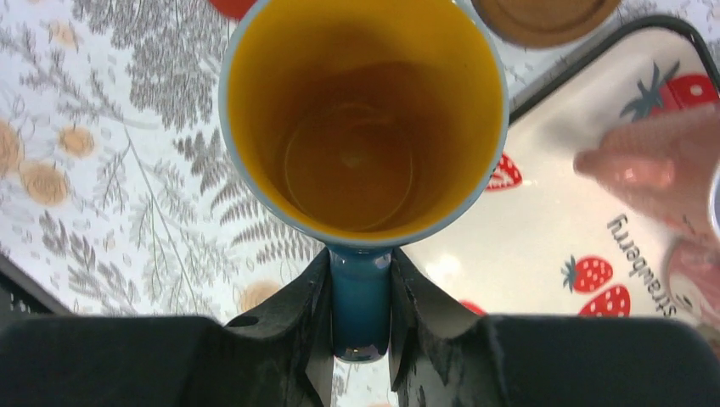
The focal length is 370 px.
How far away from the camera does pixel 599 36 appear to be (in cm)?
25.4

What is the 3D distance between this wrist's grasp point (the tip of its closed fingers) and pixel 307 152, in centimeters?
4.7

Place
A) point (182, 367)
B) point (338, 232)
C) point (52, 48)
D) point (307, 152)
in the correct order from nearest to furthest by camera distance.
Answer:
point (182, 367) < point (338, 232) < point (307, 152) < point (52, 48)

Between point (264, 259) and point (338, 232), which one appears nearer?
point (338, 232)

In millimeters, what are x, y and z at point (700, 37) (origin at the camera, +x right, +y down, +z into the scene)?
(226, -114, 244)

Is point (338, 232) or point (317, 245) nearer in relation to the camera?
point (338, 232)

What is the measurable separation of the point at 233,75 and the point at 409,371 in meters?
0.082

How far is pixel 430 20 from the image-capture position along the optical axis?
10.6cm

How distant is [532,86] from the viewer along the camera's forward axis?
0.260m

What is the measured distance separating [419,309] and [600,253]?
275 millimetres

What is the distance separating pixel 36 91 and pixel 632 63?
40.6 centimetres

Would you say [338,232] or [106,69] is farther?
[106,69]

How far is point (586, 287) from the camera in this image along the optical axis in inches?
11.69

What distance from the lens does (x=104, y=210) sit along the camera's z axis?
10.24 inches

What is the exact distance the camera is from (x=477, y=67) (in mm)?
105

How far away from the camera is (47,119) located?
24.4 cm

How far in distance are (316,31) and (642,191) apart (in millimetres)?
201

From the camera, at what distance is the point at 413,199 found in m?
0.146

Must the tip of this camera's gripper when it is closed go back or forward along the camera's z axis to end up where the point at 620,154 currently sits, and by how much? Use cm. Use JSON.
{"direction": "forward", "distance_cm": 4.1}

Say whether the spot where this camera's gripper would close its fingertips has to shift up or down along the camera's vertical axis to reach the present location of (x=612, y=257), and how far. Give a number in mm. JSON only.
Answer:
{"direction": "down", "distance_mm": 22}

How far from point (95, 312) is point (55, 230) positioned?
6.8 centimetres

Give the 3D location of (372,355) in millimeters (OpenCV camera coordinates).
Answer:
(3, 49, 122)

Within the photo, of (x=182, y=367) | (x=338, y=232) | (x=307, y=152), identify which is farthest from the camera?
(x=307, y=152)

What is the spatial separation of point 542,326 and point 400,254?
3.70 inches

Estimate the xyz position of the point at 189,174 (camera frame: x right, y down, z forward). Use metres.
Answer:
(-0.123, -0.024, 0.258)

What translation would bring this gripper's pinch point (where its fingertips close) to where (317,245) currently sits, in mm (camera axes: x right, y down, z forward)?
(-34, 10, 127)

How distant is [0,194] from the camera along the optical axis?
0.829 feet
